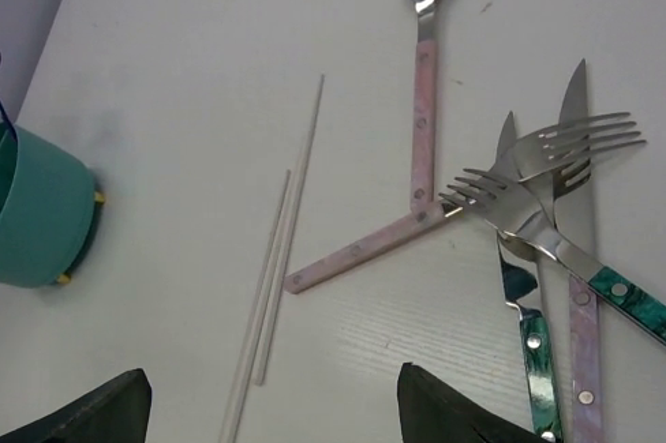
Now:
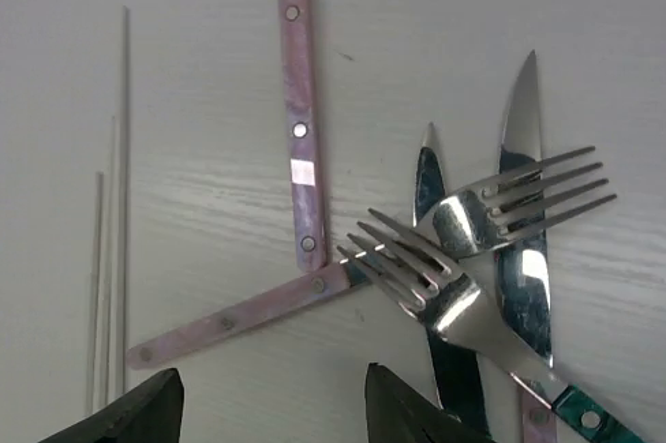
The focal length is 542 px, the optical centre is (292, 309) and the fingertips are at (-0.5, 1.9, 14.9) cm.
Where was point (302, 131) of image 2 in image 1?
[422, 123]
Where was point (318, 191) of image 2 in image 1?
[430, 159]
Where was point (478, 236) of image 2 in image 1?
[535, 165]
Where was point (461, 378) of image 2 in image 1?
[523, 279]
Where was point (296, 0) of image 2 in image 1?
[427, 50]
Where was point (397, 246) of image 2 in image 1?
[479, 181]
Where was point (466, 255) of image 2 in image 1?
[526, 179]
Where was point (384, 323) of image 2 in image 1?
[468, 248]
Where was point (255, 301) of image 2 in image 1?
[377, 234]
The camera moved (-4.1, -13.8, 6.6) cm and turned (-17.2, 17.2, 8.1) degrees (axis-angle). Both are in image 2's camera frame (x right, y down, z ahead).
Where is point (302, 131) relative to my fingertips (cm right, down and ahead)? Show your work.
Match in image 1: (422, 123)
Lens distortion: small
Corrected for the turn = (422, 123) rotated by (17.2, -17.2, -8.1) degrees = (220, -88)
Disparity in y = -88 − 131 = -219 px
Pixels from centre = -88 − 309 = -397 px
Depth = (focal length × move down − pixels from centre × move ahead) / disparity = (542 × (-13.8) − (-397) × 6.6) / (-219) = (-7479.6 − (-2620.2)) / (-219) = -4859.4 / (-219) = 22.2 cm
Right of the camera = (x − centre x) × depth / focal length = (302 − 292) × 22.2 / 542 = 0.4 cm
Down from the camera = (y − centre y) × depth / focal length = (131 − 309) × 22.2 / 542 = -7.3 cm
From the fingertips = (right, down, depth) − fingertips = (0.4, -7.3, 22.2) − (-0.5, 1.9, 14.9) = (0.9, -9.2, 7.3) cm
Between the fingers? no
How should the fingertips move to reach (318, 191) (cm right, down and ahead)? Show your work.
Match in image 1: (430, 159)
Lens distortion: small
Corrected for the turn = (430, 159) rotated by (17.2, -17.2, -8.1) degrees = (234, -41)
Disparity in y = -41 − 191 = -232 px
Pixels from centre = -41 − 309 = -350 px
Depth = (focal length × move down − pixels from centre × move ahead) / disparity = (542 × (-13.8) − (-350) × 6.6) / (-232) = (-7479.6 − (-2310)) / (-232) = -5169.6 / (-232) = 22.3 cm
Right of the camera = (x − centre x) × depth / focal length = (318 − 292) × 22.3 / 542 = 1.1 cm
Down from the camera = (y − centre y) × depth / focal length = (191 − 309) × 22.3 / 542 = -4.9 cm
From the fingertips = (right, down, depth) − fingertips = (1.1, -4.9, 22.3) − (-0.5, 1.9, 14.9) = (1.6, -6.8, 7.4) cm
Between the fingers? no
